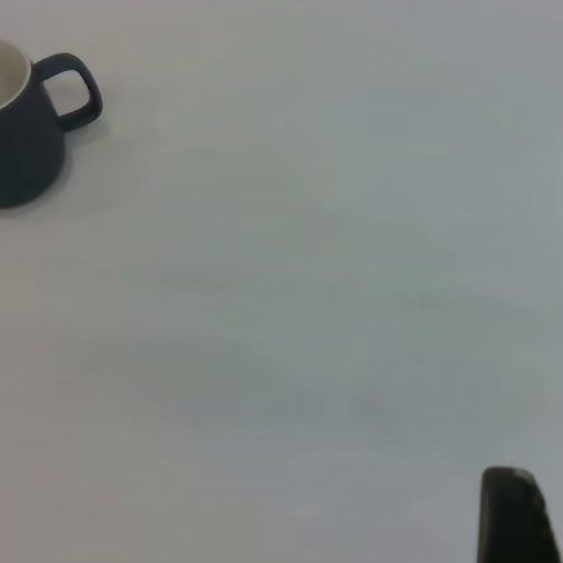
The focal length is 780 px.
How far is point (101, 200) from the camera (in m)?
0.55
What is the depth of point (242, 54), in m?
0.64
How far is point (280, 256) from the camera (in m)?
0.54
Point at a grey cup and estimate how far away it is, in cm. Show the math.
Location: (4, 120)
Opposite edges: (28, 58), (28, 202)
Apparent size = 202 - 58 = 144 px
Actual size ~ 9.7 cm
Depth = focal length * actual size / apparent size = 780 * 9.7 / 144 = 52.5 cm
